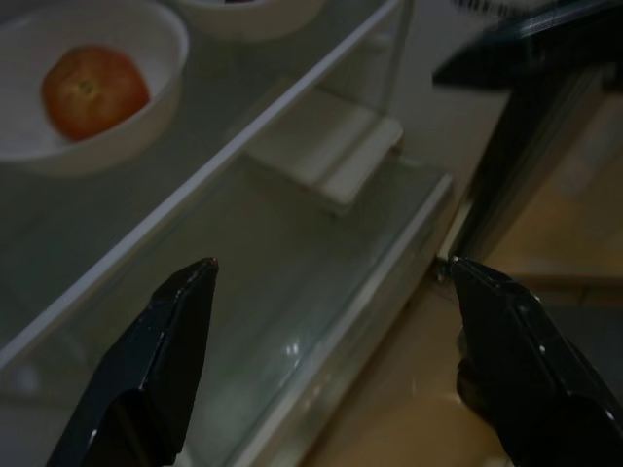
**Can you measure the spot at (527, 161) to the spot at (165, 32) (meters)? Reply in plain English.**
Close to 0.380 metres.

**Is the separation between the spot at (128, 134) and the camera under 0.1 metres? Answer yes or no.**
no

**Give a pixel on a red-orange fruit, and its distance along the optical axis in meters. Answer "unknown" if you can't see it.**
(93, 89), 0.232 metres

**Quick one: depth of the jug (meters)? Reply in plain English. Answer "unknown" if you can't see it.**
unknown

